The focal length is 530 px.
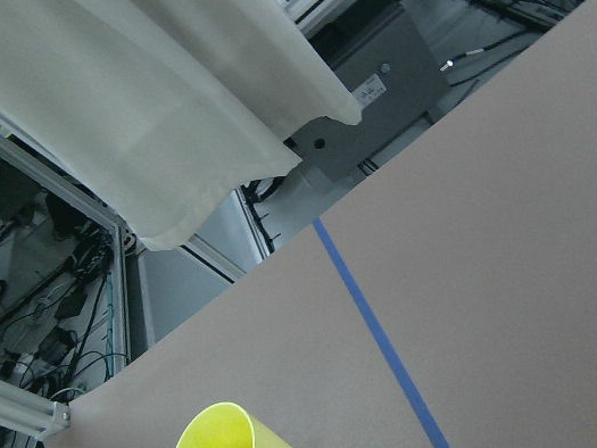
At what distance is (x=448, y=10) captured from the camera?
1919 mm

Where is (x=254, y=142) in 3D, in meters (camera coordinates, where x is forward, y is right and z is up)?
(1.070, -0.090, 0.166)

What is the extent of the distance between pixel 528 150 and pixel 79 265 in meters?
2.23

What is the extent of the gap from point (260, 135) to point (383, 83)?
533mm

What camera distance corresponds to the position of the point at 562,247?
0.40 m

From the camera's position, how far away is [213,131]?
1.08m

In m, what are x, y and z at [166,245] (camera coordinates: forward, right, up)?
(1.174, -0.292, -0.046)

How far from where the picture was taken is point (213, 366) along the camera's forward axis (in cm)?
55.1

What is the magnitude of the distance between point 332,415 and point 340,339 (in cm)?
6.7

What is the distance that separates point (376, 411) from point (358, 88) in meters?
1.14

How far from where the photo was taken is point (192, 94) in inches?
39.89

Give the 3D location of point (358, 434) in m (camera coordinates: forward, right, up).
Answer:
(0.413, 0.047, -0.163)

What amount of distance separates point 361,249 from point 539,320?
7.30 inches

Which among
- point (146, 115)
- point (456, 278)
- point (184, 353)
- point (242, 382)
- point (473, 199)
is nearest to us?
point (456, 278)

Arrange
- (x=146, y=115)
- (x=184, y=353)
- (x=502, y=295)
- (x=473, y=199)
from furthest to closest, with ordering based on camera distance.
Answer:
(x=146, y=115) > (x=184, y=353) > (x=473, y=199) > (x=502, y=295)

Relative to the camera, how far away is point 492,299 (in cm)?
40.9

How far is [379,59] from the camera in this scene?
1.38 metres

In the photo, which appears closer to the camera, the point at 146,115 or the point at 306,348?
the point at 306,348

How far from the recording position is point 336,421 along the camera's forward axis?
43.2cm

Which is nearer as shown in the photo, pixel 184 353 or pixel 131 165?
pixel 184 353

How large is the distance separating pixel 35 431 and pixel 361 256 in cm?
41.3

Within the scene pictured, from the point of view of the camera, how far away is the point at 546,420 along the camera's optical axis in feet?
1.12

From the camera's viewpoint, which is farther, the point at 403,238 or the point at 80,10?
the point at 80,10
